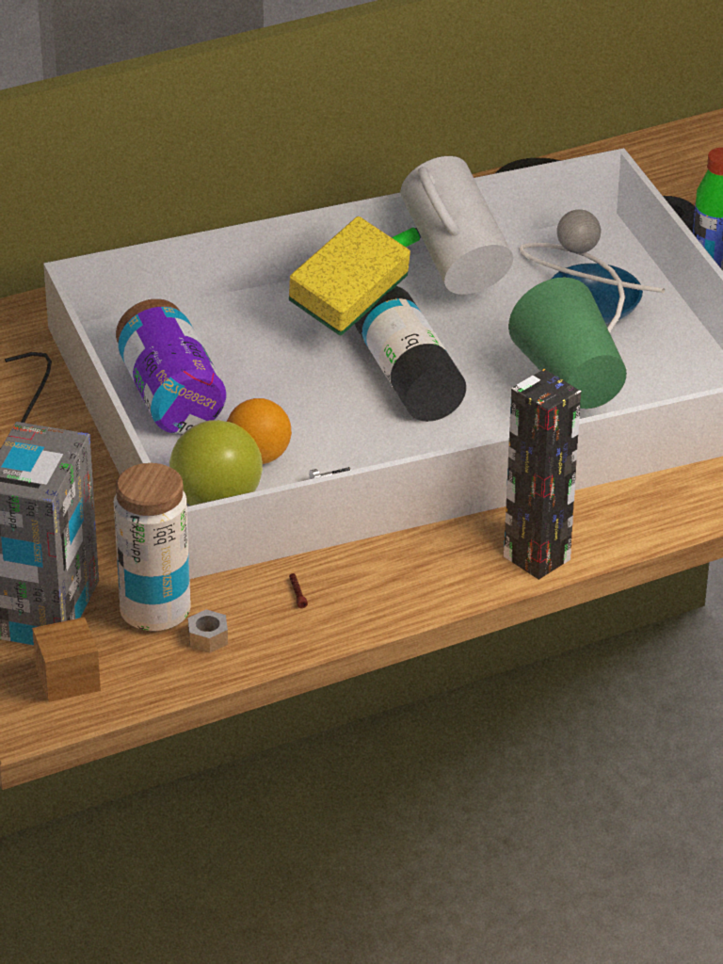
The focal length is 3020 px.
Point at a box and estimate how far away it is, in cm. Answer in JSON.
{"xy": [541, 473], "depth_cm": 254.3}
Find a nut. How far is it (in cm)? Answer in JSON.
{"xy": [208, 637], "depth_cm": 252.9}
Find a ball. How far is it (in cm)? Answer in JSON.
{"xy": [578, 231], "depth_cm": 290.2}
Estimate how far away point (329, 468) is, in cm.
273.0
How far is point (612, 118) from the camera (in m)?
3.227
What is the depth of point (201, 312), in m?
2.918
